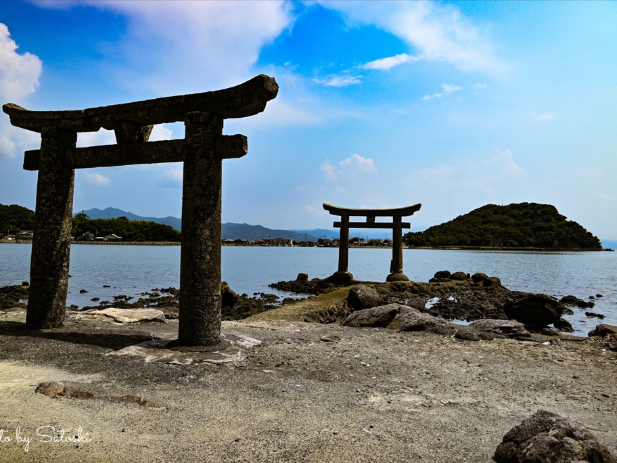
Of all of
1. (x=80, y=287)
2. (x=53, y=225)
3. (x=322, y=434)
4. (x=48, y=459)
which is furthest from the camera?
(x=80, y=287)

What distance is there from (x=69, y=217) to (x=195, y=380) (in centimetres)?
535

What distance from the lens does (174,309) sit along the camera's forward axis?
16.0m

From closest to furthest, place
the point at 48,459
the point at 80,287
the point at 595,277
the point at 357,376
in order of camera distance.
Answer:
the point at 48,459 < the point at 357,376 < the point at 80,287 < the point at 595,277

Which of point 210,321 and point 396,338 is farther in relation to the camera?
point 396,338

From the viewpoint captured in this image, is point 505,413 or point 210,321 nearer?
point 505,413

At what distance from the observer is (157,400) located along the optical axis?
16.3 feet

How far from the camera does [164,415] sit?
4.46m

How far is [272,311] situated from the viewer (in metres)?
15.5

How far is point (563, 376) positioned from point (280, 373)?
16.4 feet

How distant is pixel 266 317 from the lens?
1417 centimetres

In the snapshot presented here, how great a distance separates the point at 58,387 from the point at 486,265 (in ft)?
218

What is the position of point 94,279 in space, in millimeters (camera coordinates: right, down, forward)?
(-18568, 4150, 35051)

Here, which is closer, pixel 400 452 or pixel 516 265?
pixel 400 452

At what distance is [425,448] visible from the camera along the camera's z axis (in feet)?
13.2

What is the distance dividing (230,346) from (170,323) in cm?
443

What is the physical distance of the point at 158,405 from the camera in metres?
4.77

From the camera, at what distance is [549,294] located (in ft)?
102

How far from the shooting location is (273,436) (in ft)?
13.5

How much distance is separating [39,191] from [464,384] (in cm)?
912

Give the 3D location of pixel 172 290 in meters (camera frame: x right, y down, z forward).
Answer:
(-9.07, 3.97, 27.19)

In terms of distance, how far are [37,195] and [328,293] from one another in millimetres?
15268

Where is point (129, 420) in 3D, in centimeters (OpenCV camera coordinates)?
(-189, 200, 428)
